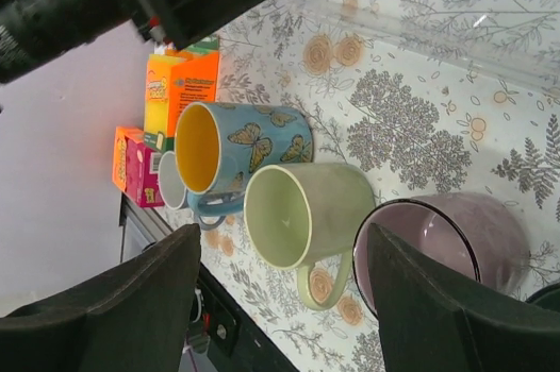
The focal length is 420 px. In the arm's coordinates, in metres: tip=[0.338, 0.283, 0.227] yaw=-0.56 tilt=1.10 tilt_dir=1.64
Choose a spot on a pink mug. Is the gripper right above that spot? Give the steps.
Pink mug: at (464, 231)
Going straight down, the gripper lands at: (516, 193)
Gap right in the picture: about 0.004 m
Gap up in the picture: about -0.015 m
Picture right, in the arm's axes = (cos(yaw), sin(yaw)) = (cos(-0.56), sin(-0.56)) = (0.847, -0.531)
Picture up, in the arm's axes = (-sin(yaw), cos(yaw)) = (0.531, 0.847)
Move = gap right * picture right + gap up * picture up = 0.004 * (0.847, -0.531) + (-0.015) * (0.531, 0.847) = (-0.005, -0.015) m
New position = tip + move = (0.338, 0.283) + (-0.005, -0.015) = (0.333, 0.268) m
Length of the move = sqrt((-0.005)^2 + (-0.015)^2) = 0.016 m
Lined up (within 0.02 m)? 0.016 < 0.02, so yes
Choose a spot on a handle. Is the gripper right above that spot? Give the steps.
Handle: at (303, 271)
Going straight down, the gripper lands at: (516, 193)
Gap right in the picture: about -0.139 m
Gap up in the picture: about -0.072 m
Picture right, in the arm's axes = (cos(yaw), sin(yaw)) = (cos(-0.56), sin(-0.56)) = (0.847, -0.531)
Picture up, in the arm's axes = (-sin(yaw), cos(yaw)) = (0.531, 0.847)
Move = gap right * picture right + gap up * picture up = -0.139 * (0.847, -0.531) + (-0.072) * (0.531, 0.847) = (-0.156, 0.013) m
New position = tip + move = (0.338, 0.283) + (-0.156, 0.013) = (0.182, 0.296) m
Length of the move = sqrt((-0.156)^2 + 0.013^2) = 0.157 m
Lined up (within 0.02 m)? 0.157 >= 0.02, so no
